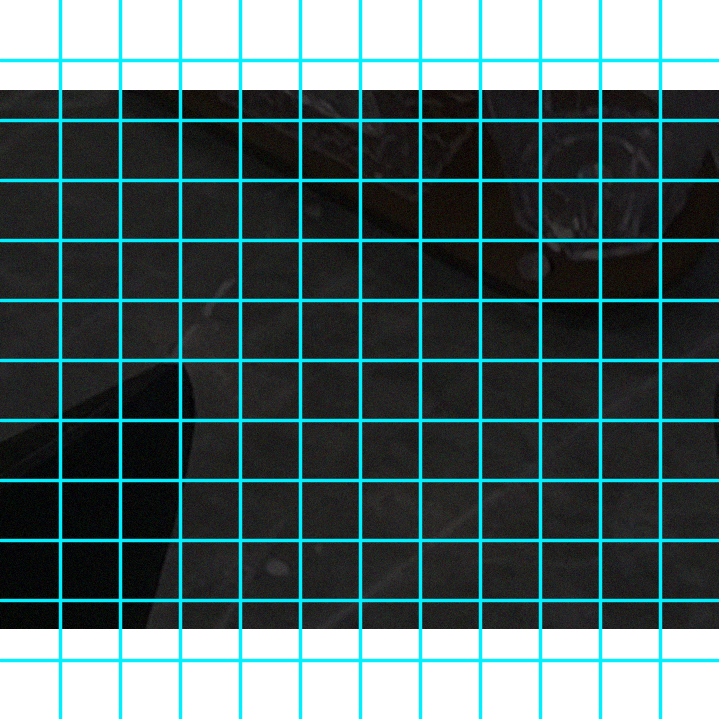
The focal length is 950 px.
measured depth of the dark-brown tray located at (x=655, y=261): 325 millimetres.
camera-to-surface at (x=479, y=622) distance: 315 millimetres.
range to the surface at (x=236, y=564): 338 millimetres.
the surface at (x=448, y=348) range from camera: 356 millimetres.
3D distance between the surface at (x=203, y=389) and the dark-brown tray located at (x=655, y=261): 174 millimetres.
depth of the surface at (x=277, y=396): 361 millimetres.
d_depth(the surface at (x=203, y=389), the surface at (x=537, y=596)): 53 millimetres.
